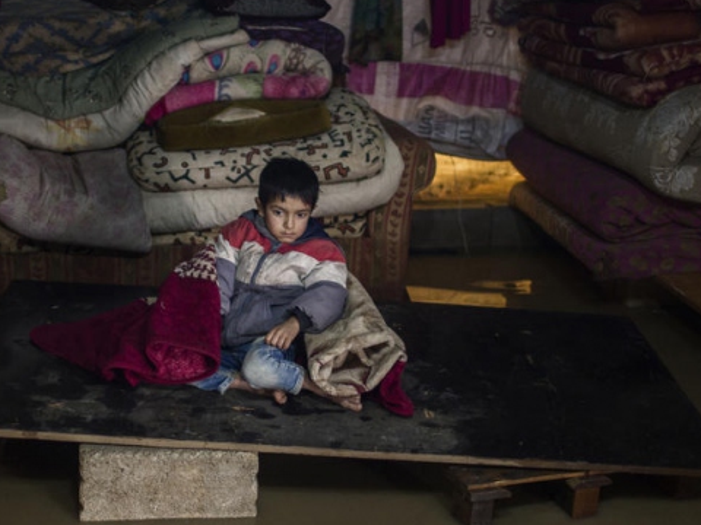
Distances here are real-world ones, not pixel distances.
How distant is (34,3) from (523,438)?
9.94 ft

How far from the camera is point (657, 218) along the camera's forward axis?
16.1 ft

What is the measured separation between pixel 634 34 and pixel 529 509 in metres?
2.37

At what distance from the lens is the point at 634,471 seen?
3.23 metres

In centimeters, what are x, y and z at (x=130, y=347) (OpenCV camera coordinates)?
(-66, 26, 333)

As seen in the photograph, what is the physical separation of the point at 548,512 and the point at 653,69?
220 centimetres

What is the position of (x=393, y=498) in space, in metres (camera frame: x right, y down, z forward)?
(0.13, 0.71, 3.37)

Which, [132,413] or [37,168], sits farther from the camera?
[37,168]

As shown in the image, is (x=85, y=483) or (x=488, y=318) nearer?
(x=85, y=483)

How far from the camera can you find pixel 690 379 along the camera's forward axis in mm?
4366

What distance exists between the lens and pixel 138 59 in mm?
4596

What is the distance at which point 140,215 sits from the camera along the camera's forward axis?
4.34m

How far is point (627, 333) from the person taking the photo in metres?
4.05

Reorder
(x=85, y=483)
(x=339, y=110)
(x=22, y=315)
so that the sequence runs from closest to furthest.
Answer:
(x=85, y=483), (x=22, y=315), (x=339, y=110)

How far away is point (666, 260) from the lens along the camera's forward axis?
4.88m

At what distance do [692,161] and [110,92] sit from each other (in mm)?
2469

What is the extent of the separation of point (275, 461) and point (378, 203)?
149 centimetres

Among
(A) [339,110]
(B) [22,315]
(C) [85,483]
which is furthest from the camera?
(A) [339,110]

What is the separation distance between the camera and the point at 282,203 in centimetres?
345

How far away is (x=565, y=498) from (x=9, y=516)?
1.62m

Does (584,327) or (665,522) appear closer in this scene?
(665,522)

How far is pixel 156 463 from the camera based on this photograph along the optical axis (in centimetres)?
312

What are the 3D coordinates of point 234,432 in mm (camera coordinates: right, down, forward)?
(-325, 475, 3104)
